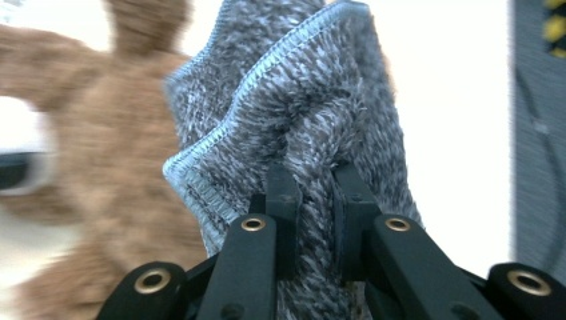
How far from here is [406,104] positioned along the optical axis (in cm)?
25.6

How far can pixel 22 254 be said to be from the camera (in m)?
0.227

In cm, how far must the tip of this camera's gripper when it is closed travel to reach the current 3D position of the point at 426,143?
16.9

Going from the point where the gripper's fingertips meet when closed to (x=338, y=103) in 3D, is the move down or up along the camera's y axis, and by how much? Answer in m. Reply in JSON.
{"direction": "up", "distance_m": 0.024}

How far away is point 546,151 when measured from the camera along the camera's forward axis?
879mm

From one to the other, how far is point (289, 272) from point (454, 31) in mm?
315

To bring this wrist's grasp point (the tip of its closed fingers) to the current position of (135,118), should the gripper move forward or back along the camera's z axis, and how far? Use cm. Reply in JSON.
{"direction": "forward", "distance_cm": 8.8}

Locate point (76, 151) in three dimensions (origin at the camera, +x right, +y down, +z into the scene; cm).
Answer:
(-13.5, -0.5, 18.9)

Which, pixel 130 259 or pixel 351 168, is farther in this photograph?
pixel 130 259

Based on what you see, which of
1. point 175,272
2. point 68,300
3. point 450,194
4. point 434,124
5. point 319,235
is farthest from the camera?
point 434,124

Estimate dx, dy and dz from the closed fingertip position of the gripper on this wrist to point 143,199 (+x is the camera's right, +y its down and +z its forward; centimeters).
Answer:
(-10.0, 2.0, 7.7)

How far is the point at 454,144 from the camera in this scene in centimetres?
23.6

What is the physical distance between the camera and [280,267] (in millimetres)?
78

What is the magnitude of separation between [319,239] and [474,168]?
0.200 metres

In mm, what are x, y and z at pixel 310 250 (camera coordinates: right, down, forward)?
(8, 26, 84)

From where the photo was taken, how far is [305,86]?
0.290ft

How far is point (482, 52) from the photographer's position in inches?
10.80

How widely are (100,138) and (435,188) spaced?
24.3cm

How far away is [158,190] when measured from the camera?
0.191 m

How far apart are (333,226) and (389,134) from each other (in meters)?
0.047

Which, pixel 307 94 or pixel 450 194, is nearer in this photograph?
pixel 307 94

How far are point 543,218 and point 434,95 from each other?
832 mm

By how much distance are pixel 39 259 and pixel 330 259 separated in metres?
0.251

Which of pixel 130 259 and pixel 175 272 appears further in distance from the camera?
pixel 130 259

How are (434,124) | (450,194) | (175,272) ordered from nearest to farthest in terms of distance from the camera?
(175,272) → (450,194) → (434,124)

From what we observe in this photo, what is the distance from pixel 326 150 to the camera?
0.090 meters

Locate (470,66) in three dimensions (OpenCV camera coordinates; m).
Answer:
(0.176, -0.088, 0.269)
